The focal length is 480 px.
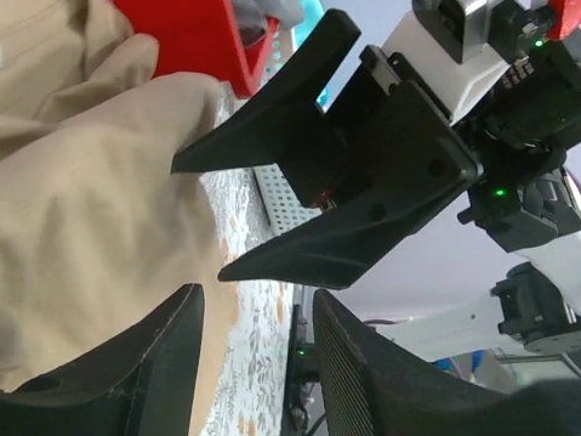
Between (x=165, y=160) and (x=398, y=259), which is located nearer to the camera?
(x=165, y=160)

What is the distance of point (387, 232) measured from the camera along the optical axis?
24.0 cm

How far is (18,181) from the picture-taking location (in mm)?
152

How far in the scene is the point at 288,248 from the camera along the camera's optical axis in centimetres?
22.8

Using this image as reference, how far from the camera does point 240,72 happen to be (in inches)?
12.39

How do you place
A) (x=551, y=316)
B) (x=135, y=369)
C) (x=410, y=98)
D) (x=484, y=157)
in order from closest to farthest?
(x=135, y=369), (x=410, y=98), (x=484, y=157), (x=551, y=316)

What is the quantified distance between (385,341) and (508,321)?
51.4 cm

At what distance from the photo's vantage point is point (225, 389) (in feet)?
1.407

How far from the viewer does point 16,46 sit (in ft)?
0.700

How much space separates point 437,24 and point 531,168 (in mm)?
132

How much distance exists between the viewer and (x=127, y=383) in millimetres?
70

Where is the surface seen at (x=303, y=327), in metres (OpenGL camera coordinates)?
(0.022, -0.184, -0.802)

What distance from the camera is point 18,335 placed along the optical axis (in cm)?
15.3

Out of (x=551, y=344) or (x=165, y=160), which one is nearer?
(x=165, y=160)

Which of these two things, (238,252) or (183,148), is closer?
(183,148)

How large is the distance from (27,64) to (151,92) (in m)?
0.059

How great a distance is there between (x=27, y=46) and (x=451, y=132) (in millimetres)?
204

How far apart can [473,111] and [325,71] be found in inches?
3.79

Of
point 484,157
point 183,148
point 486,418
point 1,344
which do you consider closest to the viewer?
point 486,418

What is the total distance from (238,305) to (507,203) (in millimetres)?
282

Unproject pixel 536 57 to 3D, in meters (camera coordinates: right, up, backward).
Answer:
(0.126, 0.082, -0.254)

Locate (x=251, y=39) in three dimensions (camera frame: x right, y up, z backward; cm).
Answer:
(-3.1, 14.0, -37.7)

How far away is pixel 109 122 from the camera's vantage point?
194 mm
